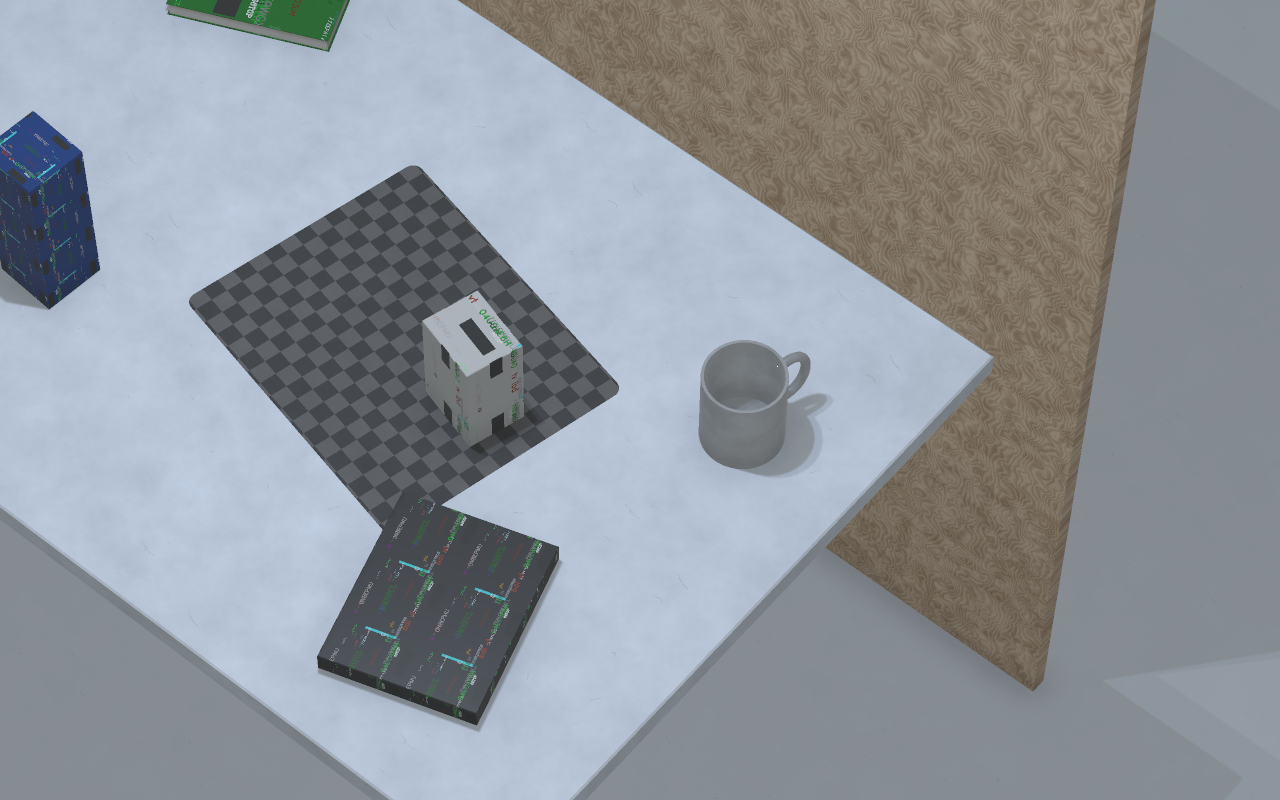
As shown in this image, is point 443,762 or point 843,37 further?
point 843,37

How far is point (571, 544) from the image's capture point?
4351 millimetres

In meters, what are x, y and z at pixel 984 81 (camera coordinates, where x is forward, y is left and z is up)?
(4.480, -0.337, 0.311)

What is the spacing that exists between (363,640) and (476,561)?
5.32 inches

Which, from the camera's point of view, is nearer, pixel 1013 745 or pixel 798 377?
pixel 798 377

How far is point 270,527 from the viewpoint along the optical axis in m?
4.358

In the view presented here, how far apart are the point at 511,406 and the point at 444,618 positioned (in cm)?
24.0

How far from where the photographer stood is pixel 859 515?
5.263 metres

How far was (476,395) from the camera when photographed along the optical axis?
171.05 inches

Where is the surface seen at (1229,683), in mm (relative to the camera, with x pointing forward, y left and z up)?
(5277, -679, -327)

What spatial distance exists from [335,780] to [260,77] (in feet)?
3.060

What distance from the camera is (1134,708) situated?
206.99 inches

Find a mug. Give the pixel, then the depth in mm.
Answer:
[746,402], 4437 mm

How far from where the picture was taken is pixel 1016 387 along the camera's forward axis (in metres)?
4.833

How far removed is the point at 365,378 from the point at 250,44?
1.412ft

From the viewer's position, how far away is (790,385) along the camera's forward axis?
4.418m

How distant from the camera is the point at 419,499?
4.350m
